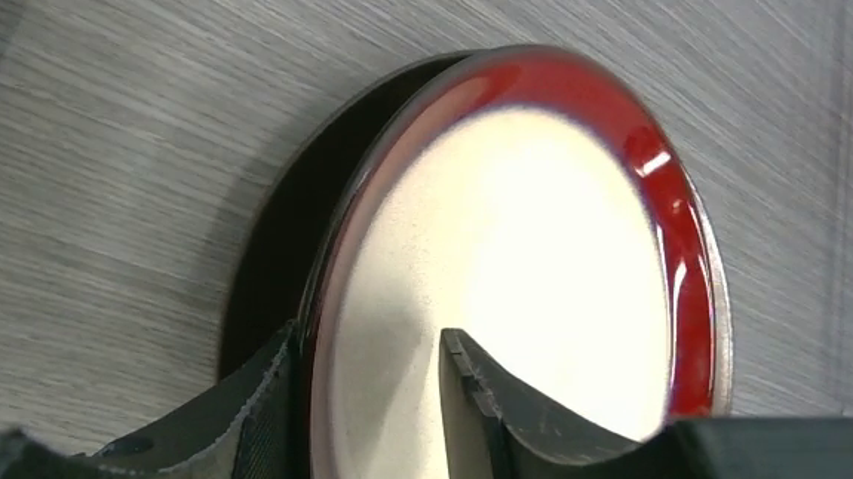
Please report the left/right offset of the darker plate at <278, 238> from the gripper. The horizontal offset in the image from the tool tip to the darker plate at <278, 238> is 3.2 cm to the left.
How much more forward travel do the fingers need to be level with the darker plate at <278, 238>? For the fingertips to be even with the darker plate at <278, 238>, the arm must advance 4.5 cm.
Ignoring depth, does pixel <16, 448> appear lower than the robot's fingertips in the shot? Yes.
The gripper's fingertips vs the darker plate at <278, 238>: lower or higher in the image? The gripper's fingertips are lower in the image.
